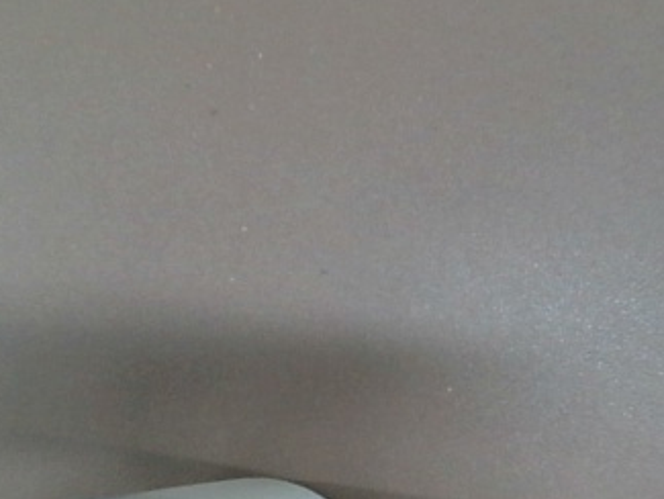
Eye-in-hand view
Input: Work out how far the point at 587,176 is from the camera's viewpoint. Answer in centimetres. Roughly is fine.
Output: It's roughly 19 cm from the lens.
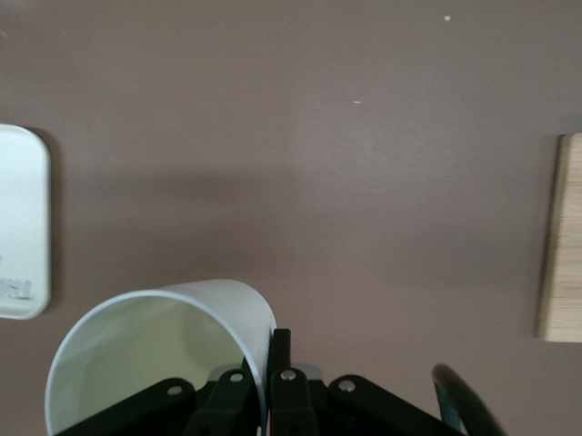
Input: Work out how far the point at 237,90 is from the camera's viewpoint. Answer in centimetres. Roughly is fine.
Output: It's roughly 38 cm from the lens.
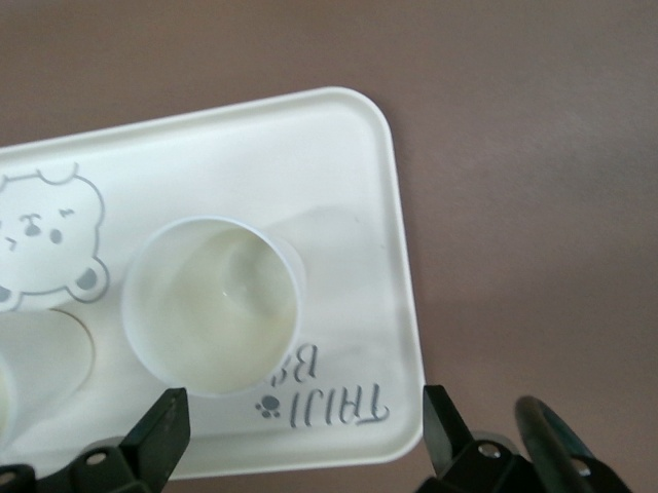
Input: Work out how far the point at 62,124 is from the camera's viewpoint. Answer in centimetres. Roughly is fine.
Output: It's roughly 25 cm from the lens.
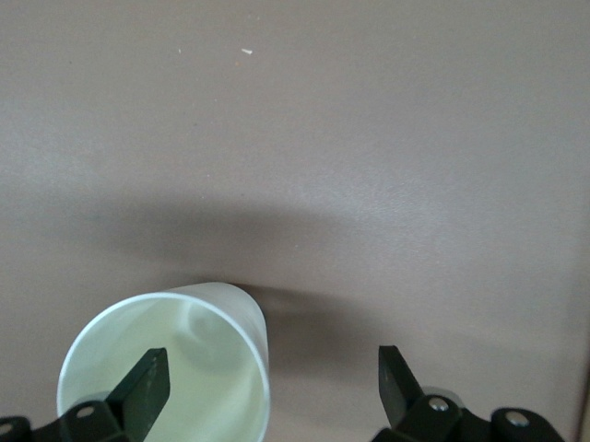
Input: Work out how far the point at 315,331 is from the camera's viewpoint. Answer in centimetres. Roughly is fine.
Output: It's roughly 20 cm from the lens.
